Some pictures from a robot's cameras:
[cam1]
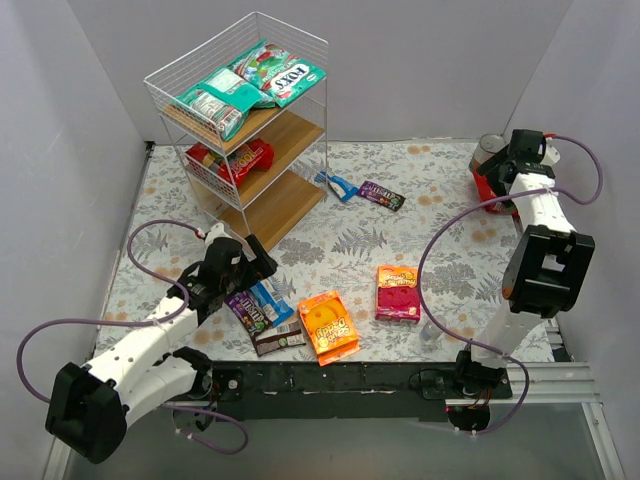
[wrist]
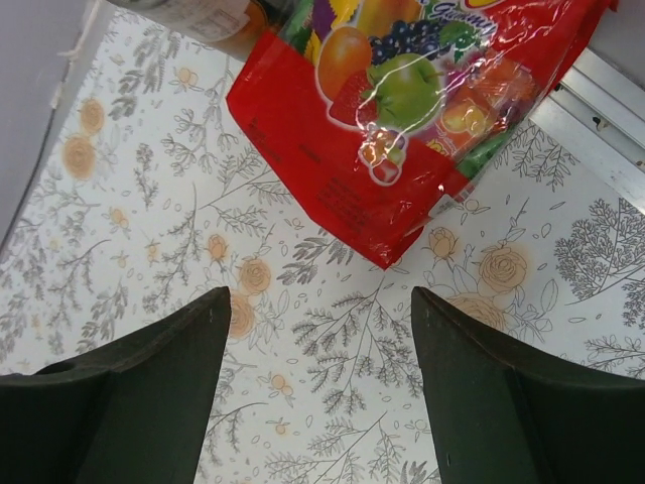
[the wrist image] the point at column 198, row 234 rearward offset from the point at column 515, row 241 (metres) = 0.082
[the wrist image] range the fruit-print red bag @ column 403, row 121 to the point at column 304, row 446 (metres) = 0.262
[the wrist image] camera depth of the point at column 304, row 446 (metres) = 0.319
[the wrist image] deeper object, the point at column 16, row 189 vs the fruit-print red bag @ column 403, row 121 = point at column 16, row 189
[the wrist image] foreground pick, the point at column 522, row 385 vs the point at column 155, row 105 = point at column 522, row 385
